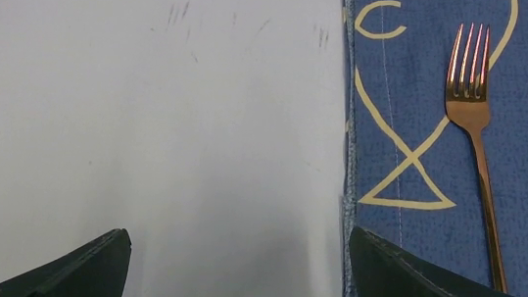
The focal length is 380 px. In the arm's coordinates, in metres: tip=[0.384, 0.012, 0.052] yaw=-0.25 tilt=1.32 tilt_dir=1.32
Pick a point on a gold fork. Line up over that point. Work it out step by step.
Gold fork: pixel (466, 100)
Spot straight below the gripper: (237, 261)
Offset right in the picture ≈ 0.125 m
Offset up in the picture ≈ 0.088 m
Picture right, in the arm's axes = (cos(yaw), sin(yaw)) = (cos(-0.25), sin(-0.25)) = (0.969, -0.247)
Picture up, in the arm's axes = (-sin(yaw), cos(yaw)) = (0.247, 0.969)
Move = offset right · picture right + offset up · picture up = 0.125 · (0.969, -0.247) + 0.088 · (0.247, 0.969) = (0.143, 0.054) m
Target = tip + move = (0.384, 0.012) + (0.143, 0.054) = (0.527, 0.066) m
Length of the move = √(0.143² + 0.054²) = 0.153 m
Lined up before moving (within 0.02 m)? 0.153 ≥ 0.02, so no
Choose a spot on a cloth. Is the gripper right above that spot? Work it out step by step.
Cloth: pixel (411, 189)
Spot straight below the gripper: (237, 261)
Offset right in the picture ≈ 0.085 m
Offset up in the picture ≈ 0.034 m
Picture right, in the arm's axes = (cos(yaw), sin(yaw)) = (cos(-0.25), sin(-0.25)) = (0.969, -0.247)
Picture up, in the arm's axes = (-sin(yaw), cos(yaw)) = (0.247, 0.969)
Move = offset right · picture right + offset up · picture up = 0.085 · (0.969, -0.247) + 0.034 · (0.247, 0.969) = (0.091, 0.012) m
Target = tip + move = (0.384, 0.012) + (0.091, 0.012) = (0.475, 0.024) m
Length of the move = √(0.091² + 0.012²) = 0.092 m
Lined up (within 0.02 m)? 0.092 ≥ 0.02, so no
